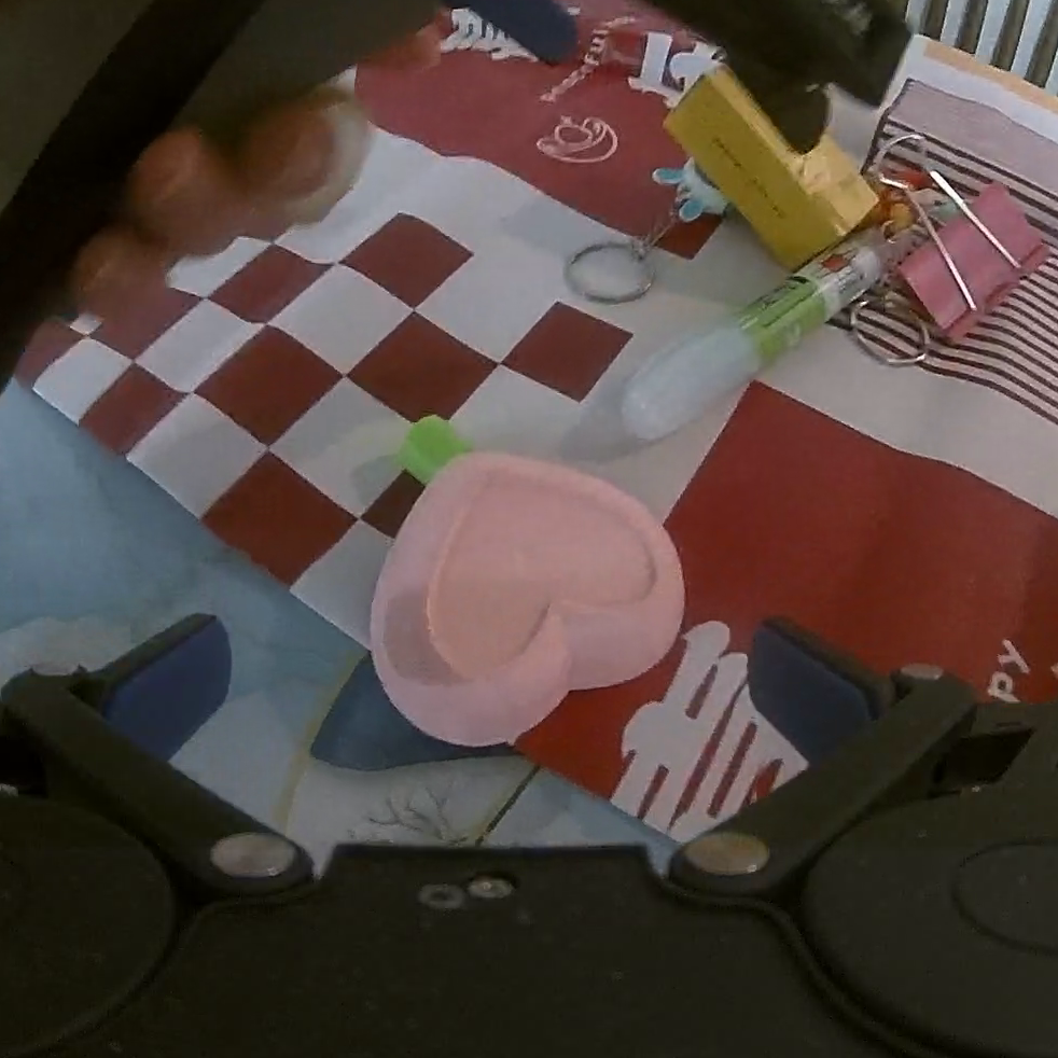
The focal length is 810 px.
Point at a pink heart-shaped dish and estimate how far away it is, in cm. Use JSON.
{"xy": [530, 584], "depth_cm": 16.7}
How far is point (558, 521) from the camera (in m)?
0.174
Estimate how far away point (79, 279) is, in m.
0.114
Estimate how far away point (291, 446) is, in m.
0.219
